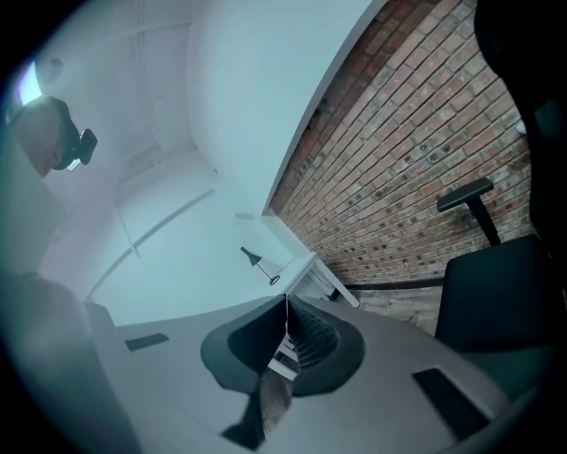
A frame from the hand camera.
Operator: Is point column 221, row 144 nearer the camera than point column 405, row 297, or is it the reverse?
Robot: Point column 405, row 297
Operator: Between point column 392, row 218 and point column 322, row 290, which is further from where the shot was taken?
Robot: Point column 322, row 290
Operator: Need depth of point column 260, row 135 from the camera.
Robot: 0.756 metres
